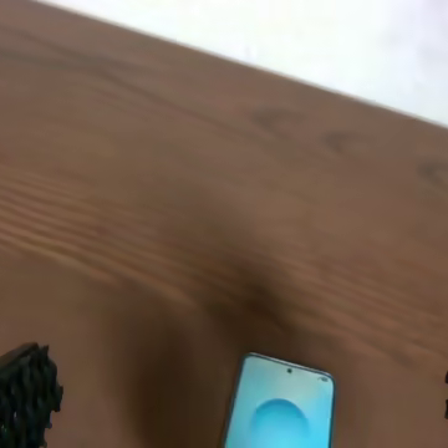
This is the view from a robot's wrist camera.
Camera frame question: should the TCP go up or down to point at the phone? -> Go down.
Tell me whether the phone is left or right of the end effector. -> Right, as far as I can tell.
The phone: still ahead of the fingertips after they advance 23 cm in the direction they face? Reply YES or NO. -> NO
